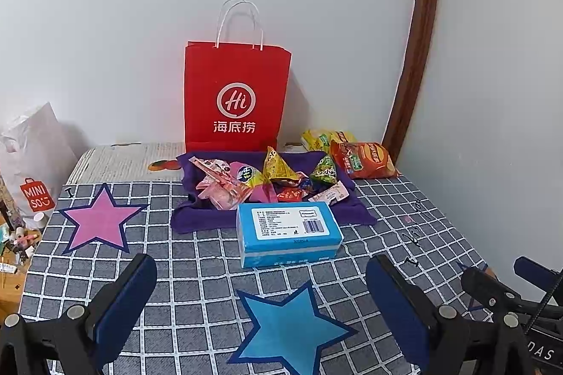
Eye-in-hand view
Planning a pinch grasp: is the blue package at (278, 233) narrower than the 5 cm finger gap? Return a boolean. -> false
In this picture, how far from the camera is the yellow snack packet at (276, 170), in cm? -> 53.0 cm
Which lies at the greater depth: the blue paper star at (290, 331) or the blue package at (278, 233)? -> the blue package
